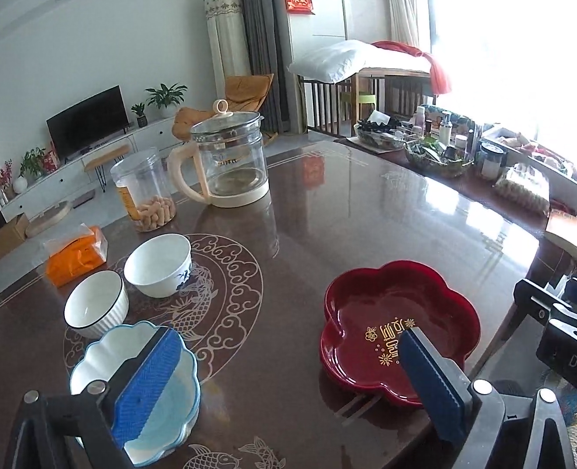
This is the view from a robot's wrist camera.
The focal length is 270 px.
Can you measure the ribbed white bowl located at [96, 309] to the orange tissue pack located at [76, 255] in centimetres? 18.1 centimetres
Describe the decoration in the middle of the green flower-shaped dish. The dish is dark red, with gold flowers.
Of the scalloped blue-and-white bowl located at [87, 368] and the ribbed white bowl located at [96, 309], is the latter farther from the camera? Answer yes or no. Yes
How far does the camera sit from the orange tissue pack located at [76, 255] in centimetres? 42.0 centimetres
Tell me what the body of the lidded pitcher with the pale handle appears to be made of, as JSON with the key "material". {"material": "glass"}
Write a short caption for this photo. Robot gripper over a dining table
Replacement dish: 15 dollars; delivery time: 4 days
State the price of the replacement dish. The replacement dish costs 15 dollars.
